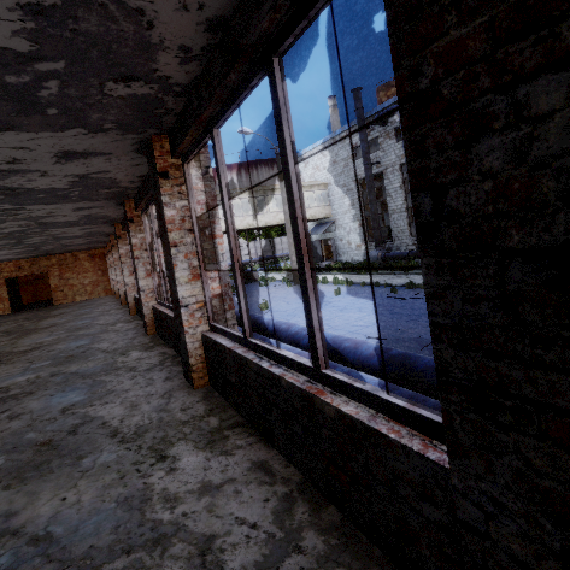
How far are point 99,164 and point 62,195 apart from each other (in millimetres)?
2230

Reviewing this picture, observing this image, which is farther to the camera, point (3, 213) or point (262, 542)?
point (3, 213)

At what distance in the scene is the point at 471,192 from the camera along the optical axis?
1.03 m

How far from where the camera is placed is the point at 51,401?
202 inches

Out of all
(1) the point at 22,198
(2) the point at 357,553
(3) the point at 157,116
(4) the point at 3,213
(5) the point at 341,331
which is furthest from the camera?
(5) the point at 341,331

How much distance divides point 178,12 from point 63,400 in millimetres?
4932

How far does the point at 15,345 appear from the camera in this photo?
10.3m

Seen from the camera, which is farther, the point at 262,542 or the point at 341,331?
the point at 341,331

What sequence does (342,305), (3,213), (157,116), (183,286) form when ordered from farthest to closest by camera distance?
(342,305) > (3,213) > (183,286) > (157,116)

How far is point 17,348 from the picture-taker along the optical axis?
9.66m

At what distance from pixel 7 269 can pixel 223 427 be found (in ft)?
82.6

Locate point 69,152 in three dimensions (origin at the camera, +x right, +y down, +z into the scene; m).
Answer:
(-2.72, -1.68, 4.55)

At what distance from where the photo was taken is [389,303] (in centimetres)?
1486

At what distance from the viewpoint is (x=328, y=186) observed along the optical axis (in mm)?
34904

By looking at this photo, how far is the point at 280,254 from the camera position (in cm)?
5590

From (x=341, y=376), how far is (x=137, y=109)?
10.5 ft

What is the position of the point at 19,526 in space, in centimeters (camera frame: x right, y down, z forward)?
(-185, 167, 262)

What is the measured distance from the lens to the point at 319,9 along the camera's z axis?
192cm

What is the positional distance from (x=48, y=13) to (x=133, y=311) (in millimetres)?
11727

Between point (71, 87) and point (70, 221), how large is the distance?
27.9ft

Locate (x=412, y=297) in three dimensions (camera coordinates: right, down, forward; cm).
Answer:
(485, 41, 1539)

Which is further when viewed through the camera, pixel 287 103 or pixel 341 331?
pixel 341 331

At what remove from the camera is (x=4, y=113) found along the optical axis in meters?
3.19
